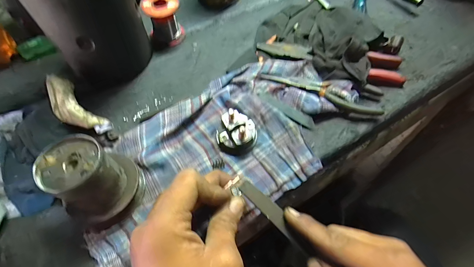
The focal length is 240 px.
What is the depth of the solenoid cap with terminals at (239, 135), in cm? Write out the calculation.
Edges: (236, 109), (236, 155)
Real size ≈ 5.2 cm
Size in the image = 155 - 109 = 46 px
Distance from the camera = focal length * real size / size in the image = 240 * 5.2 / 46 = 27.1 cm
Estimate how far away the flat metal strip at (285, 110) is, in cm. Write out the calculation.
Edges: (258, 94), (314, 125)
Real size ≈ 7.9 cm
Size in the image = sqrt((314 - 258)^2 + (125 - 94)^2) = 64 px
Distance from the camera = focal length * real size / size in the image = 240 * 7.9 / 64 = 29.6 cm
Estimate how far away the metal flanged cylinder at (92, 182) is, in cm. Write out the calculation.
Edges: (43, 149), (132, 211)
Real size ≈ 9.9 cm
Size in the image = sqrt((132 - 43)^2 + (211 - 149)^2) = 108 px
Distance from the camera = focal length * real size / size in the image = 240 * 9.9 / 108 = 22.0 cm
